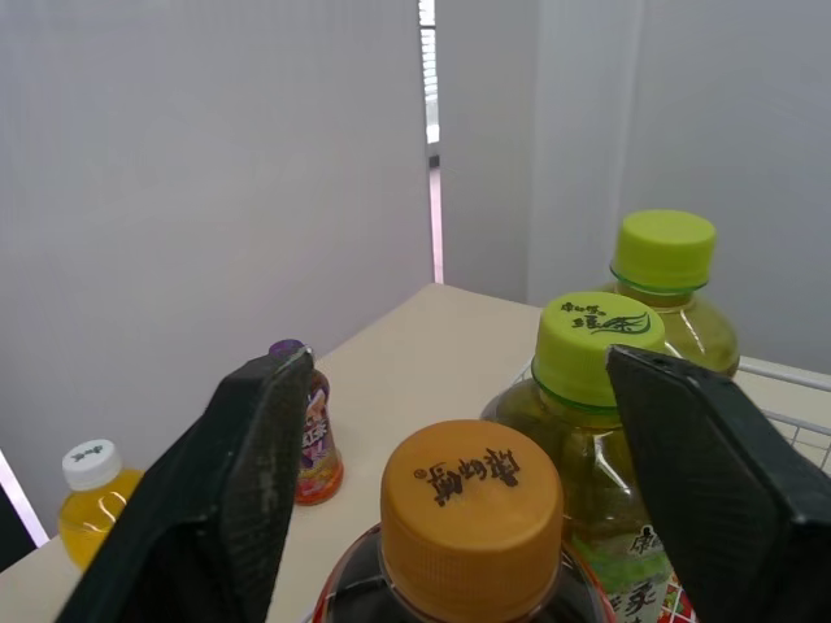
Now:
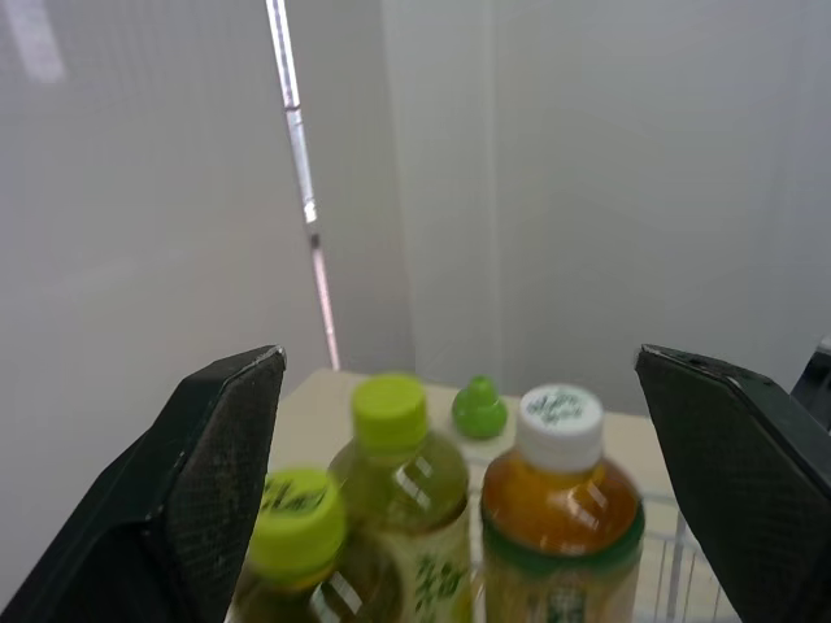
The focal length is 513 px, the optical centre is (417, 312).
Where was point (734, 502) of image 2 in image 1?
on the gripper
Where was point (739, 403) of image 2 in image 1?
on the gripper
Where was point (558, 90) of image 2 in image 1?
out of view
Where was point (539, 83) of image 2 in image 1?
out of view
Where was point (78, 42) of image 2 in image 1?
out of view
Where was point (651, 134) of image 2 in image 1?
out of view
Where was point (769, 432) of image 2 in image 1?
on the gripper
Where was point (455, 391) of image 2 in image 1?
hidden
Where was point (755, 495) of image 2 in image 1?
on the gripper
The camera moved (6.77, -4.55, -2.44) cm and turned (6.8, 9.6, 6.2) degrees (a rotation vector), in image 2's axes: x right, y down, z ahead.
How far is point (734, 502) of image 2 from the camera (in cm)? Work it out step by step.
In image 1: it moves with the camera, so can't triangulate
Depth by eye: about 7.1 cm
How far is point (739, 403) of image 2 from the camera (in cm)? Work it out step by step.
In image 1: it moves with the camera, so can't triangulate
Depth by eye: about 7.1 cm
